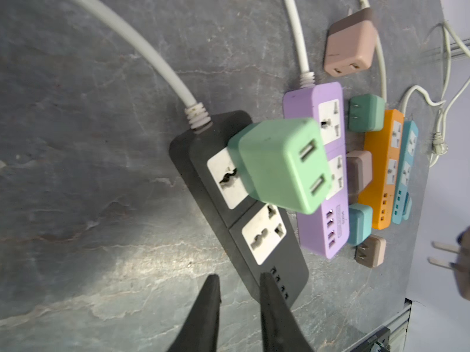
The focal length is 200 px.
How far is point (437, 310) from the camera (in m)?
0.56
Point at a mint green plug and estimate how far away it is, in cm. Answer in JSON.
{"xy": [276, 150], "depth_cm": 8.5}
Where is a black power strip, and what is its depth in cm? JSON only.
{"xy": [194, 148], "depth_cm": 10.6}
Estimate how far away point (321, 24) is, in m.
0.21
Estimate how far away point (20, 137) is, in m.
0.09
